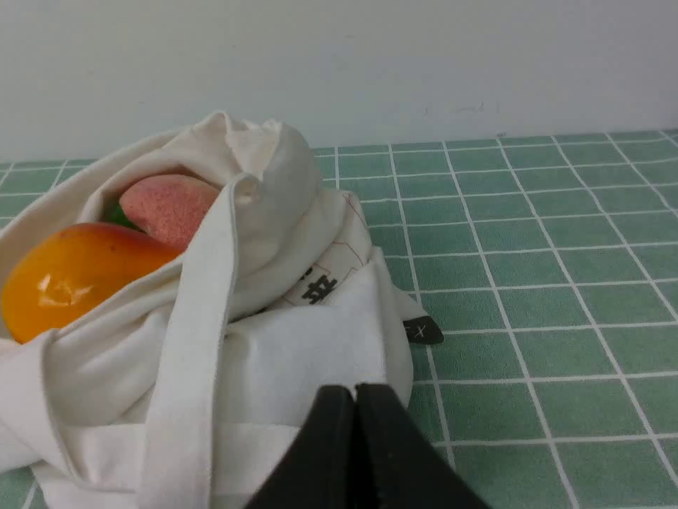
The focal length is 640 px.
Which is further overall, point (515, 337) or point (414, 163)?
point (414, 163)

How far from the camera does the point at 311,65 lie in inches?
19.33

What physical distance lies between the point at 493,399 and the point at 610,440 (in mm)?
52

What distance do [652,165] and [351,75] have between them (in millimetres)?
238

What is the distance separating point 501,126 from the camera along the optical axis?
530 mm

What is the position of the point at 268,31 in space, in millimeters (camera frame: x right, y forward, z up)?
(-52, 473, 164)

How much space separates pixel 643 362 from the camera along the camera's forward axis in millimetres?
323

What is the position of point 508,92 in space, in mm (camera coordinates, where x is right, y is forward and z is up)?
(133, 509, 127)

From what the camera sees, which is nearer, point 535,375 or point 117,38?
point 535,375

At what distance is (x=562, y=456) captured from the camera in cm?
27.7

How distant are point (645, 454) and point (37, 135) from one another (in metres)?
0.490

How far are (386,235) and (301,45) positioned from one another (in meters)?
0.166

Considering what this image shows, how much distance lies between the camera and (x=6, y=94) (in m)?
0.500

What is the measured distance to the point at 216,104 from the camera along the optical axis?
51.1cm

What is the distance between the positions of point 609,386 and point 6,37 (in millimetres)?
465

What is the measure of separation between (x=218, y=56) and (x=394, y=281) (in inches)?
9.15

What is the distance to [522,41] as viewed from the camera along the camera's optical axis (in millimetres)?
482

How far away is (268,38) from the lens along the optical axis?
47.6 cm

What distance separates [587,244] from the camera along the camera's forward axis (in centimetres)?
40.8

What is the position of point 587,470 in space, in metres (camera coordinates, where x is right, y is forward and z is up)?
(0.104, 0.272, -0.090)

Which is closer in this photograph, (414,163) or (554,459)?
(554,459)
